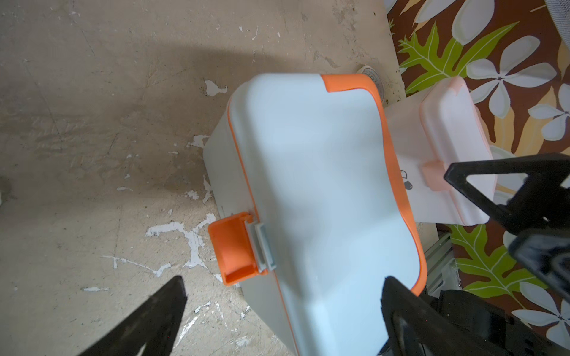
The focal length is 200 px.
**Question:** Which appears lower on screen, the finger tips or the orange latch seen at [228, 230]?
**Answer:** the finger tips

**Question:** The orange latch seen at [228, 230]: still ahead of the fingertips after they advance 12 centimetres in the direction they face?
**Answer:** no

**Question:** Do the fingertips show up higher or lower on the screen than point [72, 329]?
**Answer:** higher

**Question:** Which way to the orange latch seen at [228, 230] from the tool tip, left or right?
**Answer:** left

